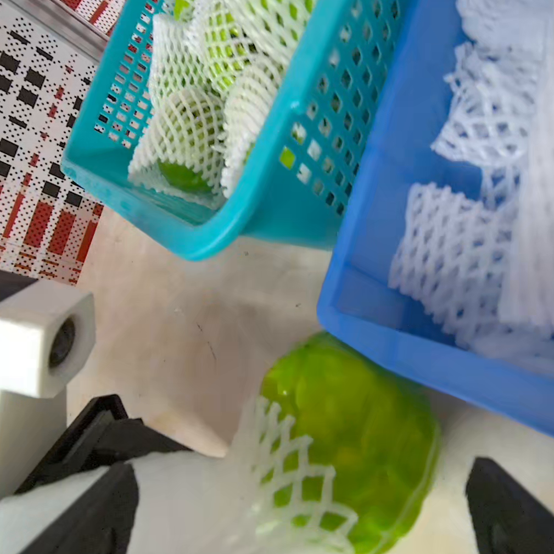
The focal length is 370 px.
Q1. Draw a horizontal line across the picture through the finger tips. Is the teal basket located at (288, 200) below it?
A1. No

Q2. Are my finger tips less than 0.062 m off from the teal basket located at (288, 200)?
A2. No

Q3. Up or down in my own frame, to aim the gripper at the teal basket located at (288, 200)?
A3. Up

